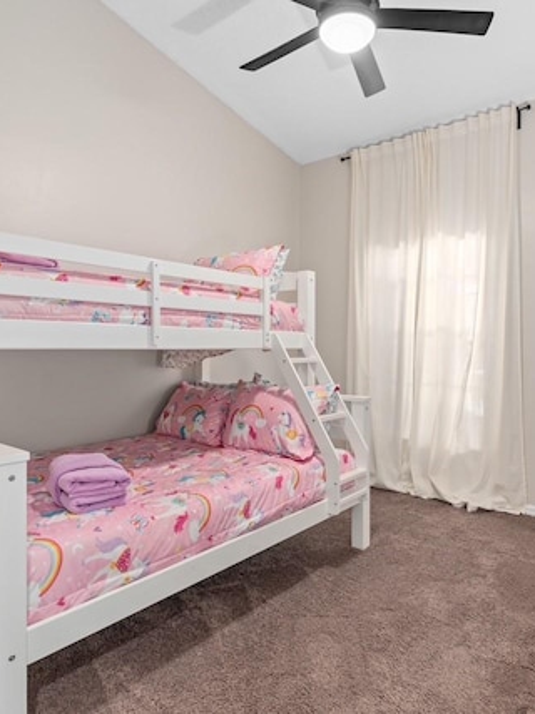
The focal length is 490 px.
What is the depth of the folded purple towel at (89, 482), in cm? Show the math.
Edges: (47, 482), (130, 482)
Actual size ≈ 28.7 cm
Size in pixels = 130 - 47 = 83 px
Distance = focal length * actual size / size in pixels = 490 * 28.7 / 83 = 169.4 cm
